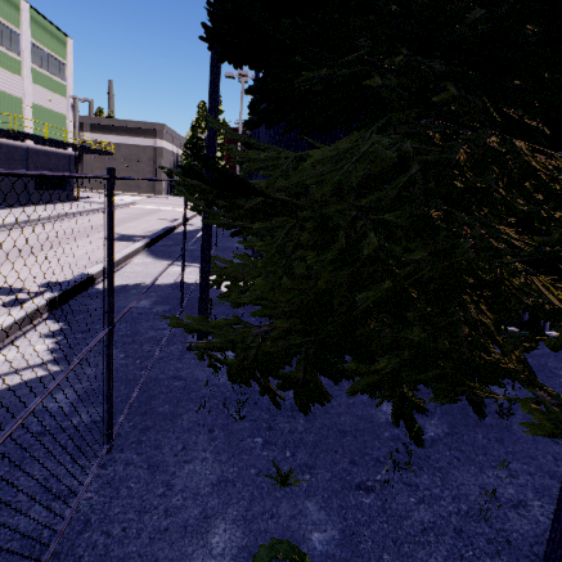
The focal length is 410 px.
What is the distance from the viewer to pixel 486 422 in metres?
6.14

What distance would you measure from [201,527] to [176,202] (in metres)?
53.4

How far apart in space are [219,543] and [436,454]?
294cm

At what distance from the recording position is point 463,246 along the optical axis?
4.66 m

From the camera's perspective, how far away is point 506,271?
15.3ft

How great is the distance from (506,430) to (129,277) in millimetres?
11774

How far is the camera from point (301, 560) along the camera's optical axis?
3467 millimetres

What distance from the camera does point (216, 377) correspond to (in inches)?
266

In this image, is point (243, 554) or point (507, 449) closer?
point (243, 554)

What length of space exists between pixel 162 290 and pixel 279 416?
274 inches

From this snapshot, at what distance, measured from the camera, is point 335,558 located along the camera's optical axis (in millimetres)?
3683

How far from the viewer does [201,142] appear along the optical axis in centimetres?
6645

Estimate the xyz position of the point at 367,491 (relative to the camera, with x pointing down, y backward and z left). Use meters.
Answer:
(2.24, -4.52, -0.92)

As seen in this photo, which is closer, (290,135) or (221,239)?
(290,135)

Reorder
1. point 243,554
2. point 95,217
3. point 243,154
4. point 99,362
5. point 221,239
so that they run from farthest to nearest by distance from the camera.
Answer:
point 95,217
point 221,239
point 243,154
point 99,362
point 243,554

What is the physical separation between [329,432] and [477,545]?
2.02m

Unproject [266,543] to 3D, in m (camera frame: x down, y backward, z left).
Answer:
(2.33, -3.77, 0.13)

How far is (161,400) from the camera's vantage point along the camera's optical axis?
233 inches

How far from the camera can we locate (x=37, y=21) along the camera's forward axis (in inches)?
1258

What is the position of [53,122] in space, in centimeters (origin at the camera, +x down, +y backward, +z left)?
(-1420, -3594, 2037)

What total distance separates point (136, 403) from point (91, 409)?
57cm

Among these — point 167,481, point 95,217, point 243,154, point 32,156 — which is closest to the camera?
point 167,481
